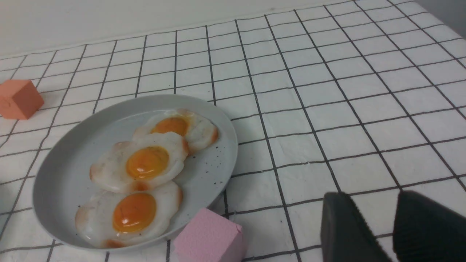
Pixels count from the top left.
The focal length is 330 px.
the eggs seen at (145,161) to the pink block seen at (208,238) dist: 11.1 centimeters
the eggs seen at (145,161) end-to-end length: 8.8 centimeters
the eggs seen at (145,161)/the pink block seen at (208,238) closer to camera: the pink block
